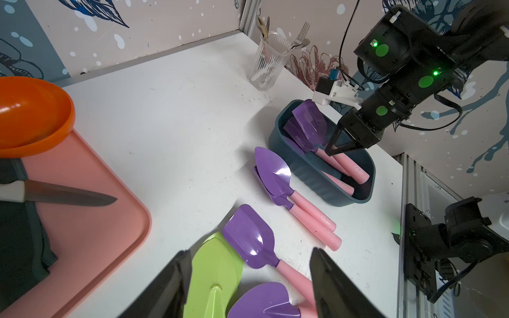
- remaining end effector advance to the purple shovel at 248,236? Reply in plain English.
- About 130 mm along the axis.
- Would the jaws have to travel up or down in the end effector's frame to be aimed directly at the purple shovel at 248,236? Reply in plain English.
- For pointing at the purple shovel at 248,236, the required vertical shift in gripper coordinates is down.
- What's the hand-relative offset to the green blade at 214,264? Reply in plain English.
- 51 mm left, 150 mm down and 95 mm forward, relative to the hand.
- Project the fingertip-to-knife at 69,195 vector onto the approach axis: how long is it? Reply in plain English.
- About 127 mm.
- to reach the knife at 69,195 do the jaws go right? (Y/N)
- N
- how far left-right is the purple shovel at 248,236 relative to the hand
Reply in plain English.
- Looks like 5 mm left.
